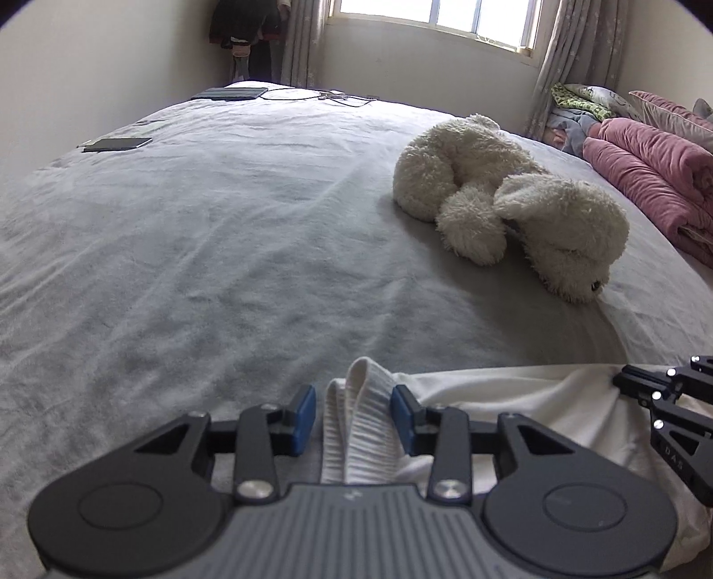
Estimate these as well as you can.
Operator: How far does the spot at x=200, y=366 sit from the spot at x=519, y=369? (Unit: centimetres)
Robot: 19.7cm.
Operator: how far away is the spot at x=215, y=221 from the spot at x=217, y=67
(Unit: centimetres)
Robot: 215.7cm.
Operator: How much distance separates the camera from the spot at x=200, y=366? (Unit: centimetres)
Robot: 17.7cm.
